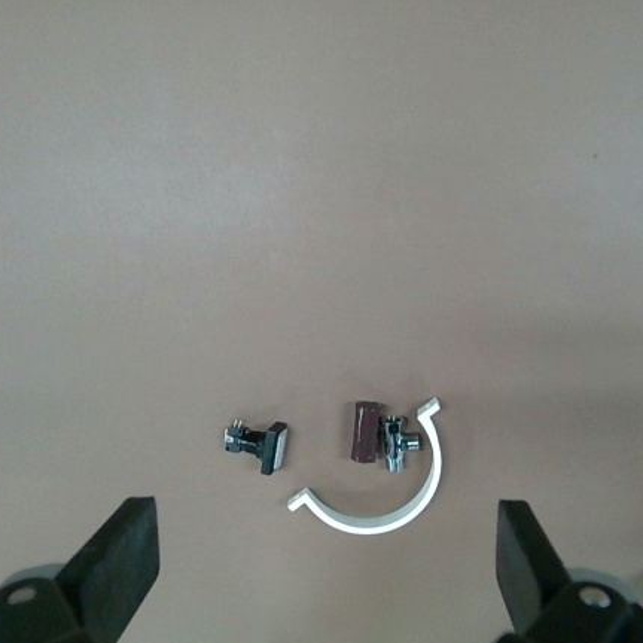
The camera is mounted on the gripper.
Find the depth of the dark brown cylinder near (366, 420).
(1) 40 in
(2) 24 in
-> 2
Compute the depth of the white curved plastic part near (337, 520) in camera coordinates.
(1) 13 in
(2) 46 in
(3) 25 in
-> 3
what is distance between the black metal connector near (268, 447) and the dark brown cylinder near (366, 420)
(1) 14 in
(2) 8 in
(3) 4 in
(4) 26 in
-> 3
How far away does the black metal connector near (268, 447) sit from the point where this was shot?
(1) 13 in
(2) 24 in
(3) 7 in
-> 2
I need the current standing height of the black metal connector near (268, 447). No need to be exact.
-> 1 in
